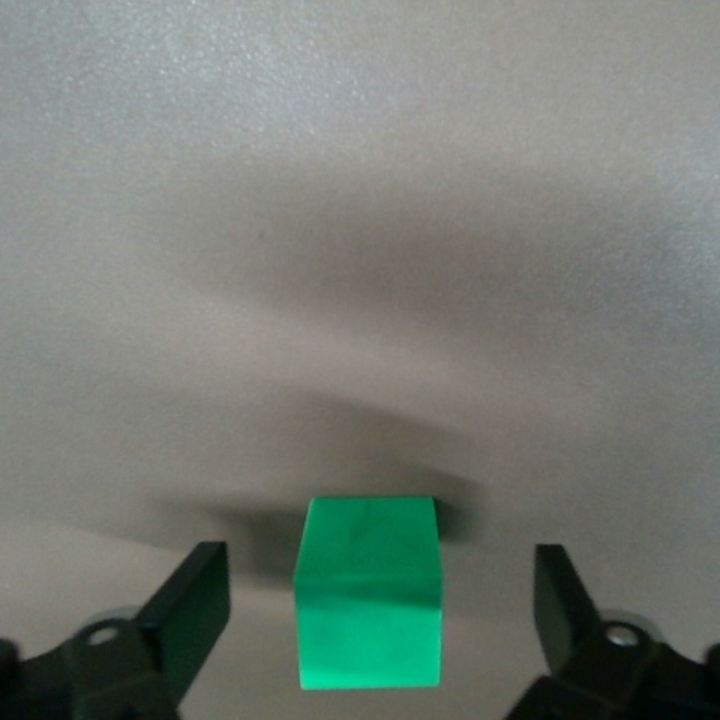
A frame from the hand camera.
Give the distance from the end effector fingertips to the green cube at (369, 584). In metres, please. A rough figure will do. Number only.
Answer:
0.03
